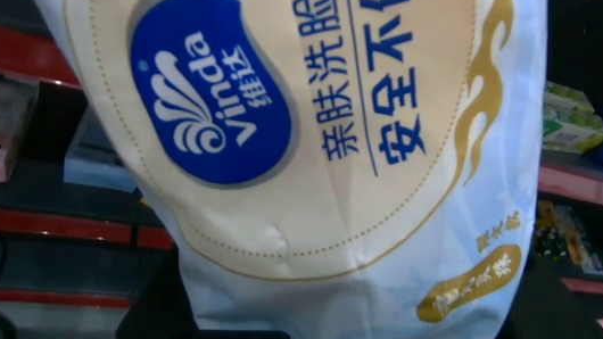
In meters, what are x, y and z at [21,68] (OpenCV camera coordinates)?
(-0.237, -0.085, 0.316)

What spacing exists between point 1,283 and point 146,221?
0.49 metres

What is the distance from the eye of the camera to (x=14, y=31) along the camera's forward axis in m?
0.30

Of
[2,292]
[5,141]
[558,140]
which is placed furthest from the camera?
[2,292]

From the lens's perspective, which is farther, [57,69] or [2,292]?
[2,292]

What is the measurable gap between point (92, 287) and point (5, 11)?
81.6 cm

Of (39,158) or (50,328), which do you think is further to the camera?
(50,328)

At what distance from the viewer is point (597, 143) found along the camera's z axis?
50.8 centimetres

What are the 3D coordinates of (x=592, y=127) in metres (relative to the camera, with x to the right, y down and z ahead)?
(0.387, -0.055, 0.479)

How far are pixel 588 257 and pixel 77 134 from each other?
1336mm

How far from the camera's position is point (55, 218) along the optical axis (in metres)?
0.65

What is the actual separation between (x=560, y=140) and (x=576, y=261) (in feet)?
2.50

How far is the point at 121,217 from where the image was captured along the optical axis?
2.208 feet

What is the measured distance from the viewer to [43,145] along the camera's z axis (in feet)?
2.22

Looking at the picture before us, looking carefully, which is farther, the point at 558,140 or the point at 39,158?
the point at 39,158

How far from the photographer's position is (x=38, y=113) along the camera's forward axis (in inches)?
27.32

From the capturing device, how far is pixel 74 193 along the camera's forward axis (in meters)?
0.66

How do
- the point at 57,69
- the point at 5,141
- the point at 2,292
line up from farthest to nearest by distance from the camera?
the point at 2,292 > the point at 5,141 > the point at 57,69

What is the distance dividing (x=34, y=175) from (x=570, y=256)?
4.305 feet

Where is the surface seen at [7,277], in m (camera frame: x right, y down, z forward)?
(-0.694, 0.254, 0.880)

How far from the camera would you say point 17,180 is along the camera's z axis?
0.64 meters

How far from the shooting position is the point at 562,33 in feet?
2.17
